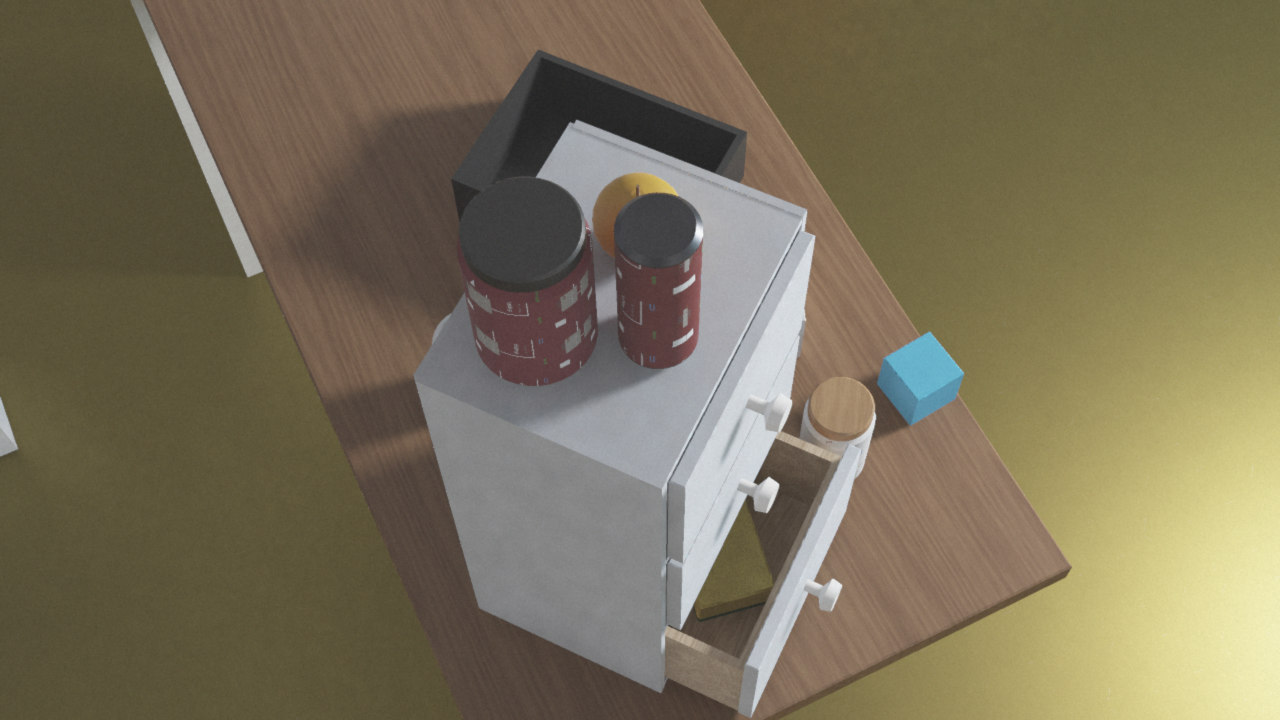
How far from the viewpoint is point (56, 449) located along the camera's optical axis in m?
2.531

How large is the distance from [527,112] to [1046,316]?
1240 millimetres

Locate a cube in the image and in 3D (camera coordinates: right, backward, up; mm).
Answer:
[920, 378], at (256, -1491, -17)

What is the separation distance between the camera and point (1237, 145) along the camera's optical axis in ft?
9.132

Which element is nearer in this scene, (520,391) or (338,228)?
(520,391)

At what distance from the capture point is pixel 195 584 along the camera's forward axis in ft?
7.950

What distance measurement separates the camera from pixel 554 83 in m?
1.672

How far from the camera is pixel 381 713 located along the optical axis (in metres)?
2.327

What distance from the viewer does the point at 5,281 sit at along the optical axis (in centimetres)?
267.8

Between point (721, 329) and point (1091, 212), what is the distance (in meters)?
1.796

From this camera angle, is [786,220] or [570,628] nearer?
[786,220]

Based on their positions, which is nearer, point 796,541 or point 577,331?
point 577,331

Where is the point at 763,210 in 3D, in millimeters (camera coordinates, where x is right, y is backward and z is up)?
(85, -1127, 103)

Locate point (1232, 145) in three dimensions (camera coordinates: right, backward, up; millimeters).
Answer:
(1010, -2784, 366)

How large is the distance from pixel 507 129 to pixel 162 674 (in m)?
1.138

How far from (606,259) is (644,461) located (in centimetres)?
15.3

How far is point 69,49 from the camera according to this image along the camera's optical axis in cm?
290.7

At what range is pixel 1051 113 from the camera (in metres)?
2.819
